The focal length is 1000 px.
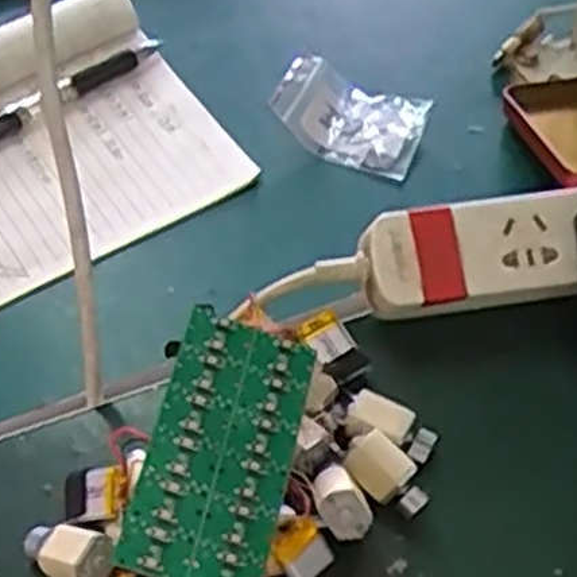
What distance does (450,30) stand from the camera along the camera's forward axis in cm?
61.6

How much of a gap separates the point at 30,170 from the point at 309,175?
14.6 cm

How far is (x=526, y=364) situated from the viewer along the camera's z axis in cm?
45.0

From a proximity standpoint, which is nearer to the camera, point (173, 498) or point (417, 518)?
point (173, 498)

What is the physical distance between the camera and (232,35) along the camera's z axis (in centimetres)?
60.6

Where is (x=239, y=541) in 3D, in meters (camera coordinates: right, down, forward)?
(-0.017, 0.088, 0.344)

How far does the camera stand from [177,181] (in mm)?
521

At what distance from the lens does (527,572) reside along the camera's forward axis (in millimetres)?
386

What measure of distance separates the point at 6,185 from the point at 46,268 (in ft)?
0.203

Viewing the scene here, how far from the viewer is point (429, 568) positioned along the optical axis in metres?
0.387

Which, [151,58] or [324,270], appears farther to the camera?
[151,58]

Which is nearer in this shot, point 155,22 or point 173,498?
point 173,498

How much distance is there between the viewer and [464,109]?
0.561 m

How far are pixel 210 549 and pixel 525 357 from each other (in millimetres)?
183

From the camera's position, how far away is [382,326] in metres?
0.460

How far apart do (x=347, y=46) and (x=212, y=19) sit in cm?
8.6

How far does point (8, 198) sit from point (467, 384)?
0.808 ft

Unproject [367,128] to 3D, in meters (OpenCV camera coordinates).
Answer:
(0.041, -0.083, 0.543)

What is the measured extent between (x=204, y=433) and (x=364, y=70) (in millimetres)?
281

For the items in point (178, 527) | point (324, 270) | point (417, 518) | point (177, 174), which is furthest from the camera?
point (177, 174)

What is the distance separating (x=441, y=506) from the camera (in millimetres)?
403

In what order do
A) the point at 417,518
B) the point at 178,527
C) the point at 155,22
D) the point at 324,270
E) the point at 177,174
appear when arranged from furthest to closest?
the point at 155,22 > the point at 177,174 > the point at 324,270 > the point at 417,518 > the point at 178,527

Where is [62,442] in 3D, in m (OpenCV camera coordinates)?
(-0.097, 0.066, 0.421)
